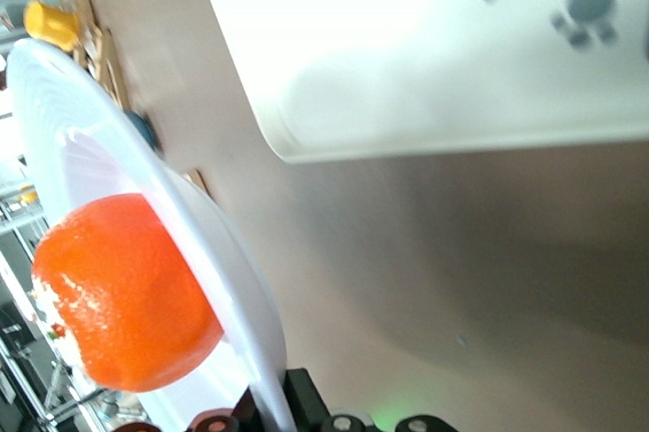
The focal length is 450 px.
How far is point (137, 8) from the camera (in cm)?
60.4
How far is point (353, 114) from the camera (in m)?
0.277
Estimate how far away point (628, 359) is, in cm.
18.7
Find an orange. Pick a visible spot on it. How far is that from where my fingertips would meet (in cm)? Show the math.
Where the fingertips would meet: pixel (285, 388), depth ≈ 16.4 cm
Orange: pixel (111, 271), depth ≈ 14.3 cm
Forward = object depth − fingertip depth = 14.3 − 16.4 = -2.1 cm
Right of the fingertips ≈ -5.5 cm
Down from the fingertips ≈ -4.5 cm
Total distance = √(forward² + right² + down²) = √((-2.1)² + (-5.5)² + (-4.5)²) = 7.4 cm
